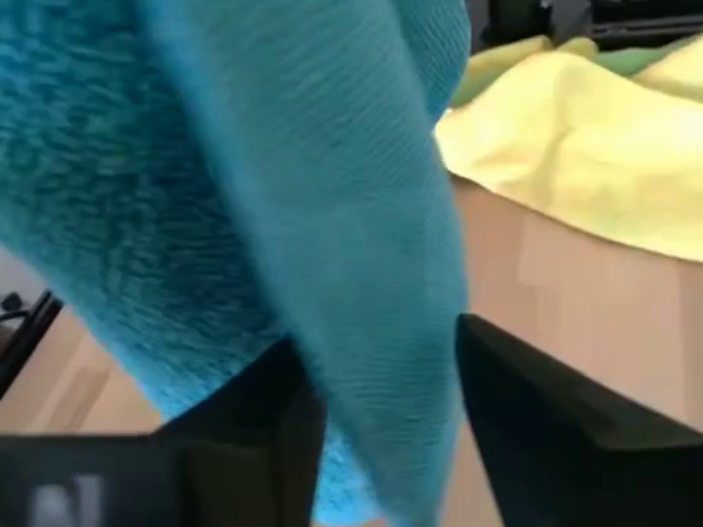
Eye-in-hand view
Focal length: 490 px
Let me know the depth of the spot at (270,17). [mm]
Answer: 70 millimetres
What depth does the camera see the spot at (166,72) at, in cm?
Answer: 7.0 centimetres
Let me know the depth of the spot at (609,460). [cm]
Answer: 5.7 centimetres
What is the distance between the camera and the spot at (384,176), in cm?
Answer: 9.1 centimetres
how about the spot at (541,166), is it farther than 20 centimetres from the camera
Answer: yes
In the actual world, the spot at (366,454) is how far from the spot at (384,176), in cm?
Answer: 5.5 centimetres
